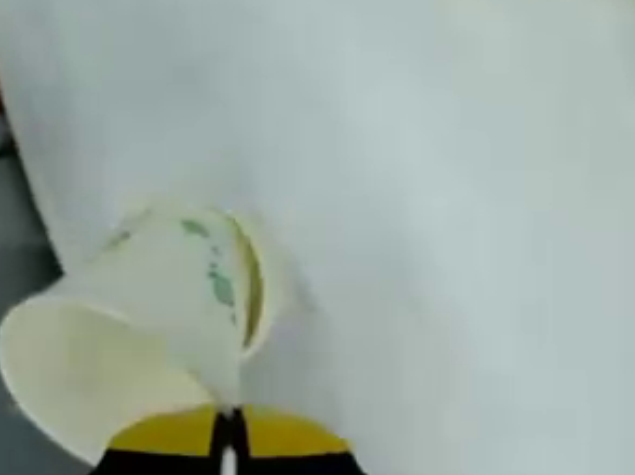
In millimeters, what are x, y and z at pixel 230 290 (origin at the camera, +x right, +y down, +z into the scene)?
(-26, 16, 138)

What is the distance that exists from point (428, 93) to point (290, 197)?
9.7 cm

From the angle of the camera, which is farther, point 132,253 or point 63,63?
point 63,63

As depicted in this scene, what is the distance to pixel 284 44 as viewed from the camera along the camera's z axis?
25.2 cm

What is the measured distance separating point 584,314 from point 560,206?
0.204 ft

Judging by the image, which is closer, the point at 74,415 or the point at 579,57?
the point at 74,415

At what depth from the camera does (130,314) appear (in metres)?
0.096

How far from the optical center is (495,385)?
0.234 m

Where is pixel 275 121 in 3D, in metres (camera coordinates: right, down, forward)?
(-0.023, -0.065, 0.251)

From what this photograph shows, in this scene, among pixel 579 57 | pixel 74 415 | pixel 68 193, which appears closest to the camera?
pixel 74 415

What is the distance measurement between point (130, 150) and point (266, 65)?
9.8 cm

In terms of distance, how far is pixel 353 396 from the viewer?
0.243 metres

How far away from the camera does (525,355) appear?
23.2 cm

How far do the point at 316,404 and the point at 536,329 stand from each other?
12.9cm

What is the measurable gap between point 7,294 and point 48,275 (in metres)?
0.036

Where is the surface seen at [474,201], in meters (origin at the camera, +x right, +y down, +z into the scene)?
(0.085, -0.018, 0.238)

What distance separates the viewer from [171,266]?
12.2 centimetres

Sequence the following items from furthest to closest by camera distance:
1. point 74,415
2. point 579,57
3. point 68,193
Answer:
1. point 68,193
2. point 579,57
3. point 74,415

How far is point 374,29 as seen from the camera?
0.808 ft

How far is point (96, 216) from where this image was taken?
26.3 centimetres

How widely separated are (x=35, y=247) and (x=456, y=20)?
316 mm

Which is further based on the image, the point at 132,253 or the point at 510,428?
the point at 510,428

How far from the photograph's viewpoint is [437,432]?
0.236 m
